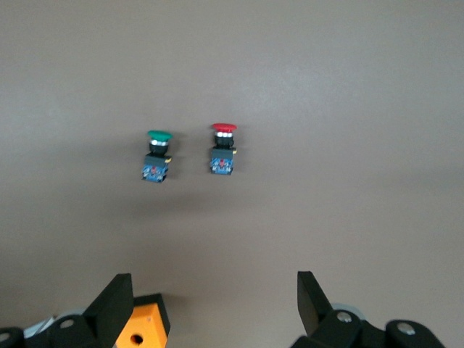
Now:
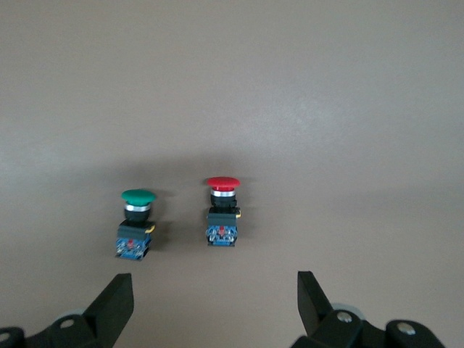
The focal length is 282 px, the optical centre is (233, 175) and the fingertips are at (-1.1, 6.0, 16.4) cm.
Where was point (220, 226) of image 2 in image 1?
[220, 159]
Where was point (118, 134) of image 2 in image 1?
[145, 85]
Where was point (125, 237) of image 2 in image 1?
[150, 164]
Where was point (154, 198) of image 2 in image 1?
[171, 137]
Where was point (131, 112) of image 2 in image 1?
[155, 68]
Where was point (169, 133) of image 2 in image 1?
[184, 87]
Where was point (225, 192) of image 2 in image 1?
[226, 133]
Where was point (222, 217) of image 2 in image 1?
[222, 152]
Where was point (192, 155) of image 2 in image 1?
[201, 105]
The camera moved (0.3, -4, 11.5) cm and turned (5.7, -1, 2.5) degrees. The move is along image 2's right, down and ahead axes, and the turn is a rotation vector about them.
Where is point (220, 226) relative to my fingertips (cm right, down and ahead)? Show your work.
In image 1: (220, 159)
Lens distortion: small
Without the rotation = (220, 159) rotated by (-5.7, 1, -2.5) degrees = (225, 188)
Parallax in y = 188 - 226 = -38 px
Pixels from centre = 188 - 175 = 13 px
Depth = (focal length * move down - pixels from centre * move ahead) / parallax = (282 * (-4) - 13 * 11.5) / (-38) = (-1128 - 149.5) / (-38) = -1277.5 / (-38) = 33.6 cm
Right of the camera = (x - centre x) * depth / focal length = (220 - 233) * 33.6 / 282 = -1.5 cm
Down from the camera = (y - centre y) * depth / focal length = (226 - 175) * 33.6 / 282 = 6.1 cm
Offset = (right, down, depth) - fingertips = (-1.5, 6.1, 33.6) - (-1.1, 6.0, 16.4) = (-0.4, 0.1, 17.2) cm
Would closing now pinch that exact spot? no
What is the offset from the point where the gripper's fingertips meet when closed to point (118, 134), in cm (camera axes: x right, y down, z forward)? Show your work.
In image 1: (145, 85)
Lens distortion: small
Without the rotation = (145, 85) rotated by (-5.7, 1, -2.5) degrees = (149, 119)
Parallax in x = 149 - 118 = 31 px
Pixels from centre = 149 - 233 = -84 px
Depth = (focal length * move right - pixels from centre * move ahead) / parallax = (282 * 0.3 - (-84) * 11.5) / 31 = (84.6 - (-966)) / 31 = 1050.6 / 31 = 33.9 cm
Right of the camera ~ -14.0 cm
Down from the camera ~ -4.9 cm
Offset = (right, down, depth) - fingertips = (-14.0, -4.9, 33.9) - (-1.1, 6.0, 16.4) = (-12.9, -10.9, 17.5) cm
Would closing now pinch that exact spot? no
